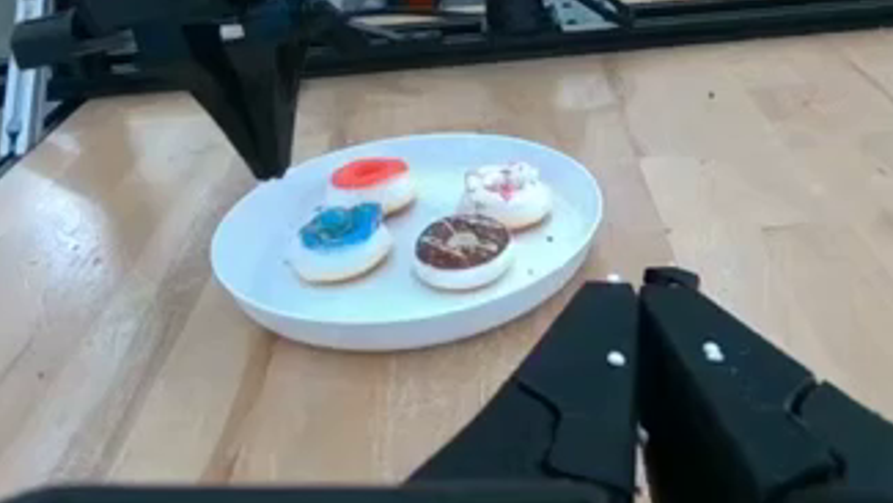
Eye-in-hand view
The z-distance from the camera to the round white plate at [408, 270] is 17.3 inches.
In the photo, the round white plate at [408, 270] is found to the left of the gripper.
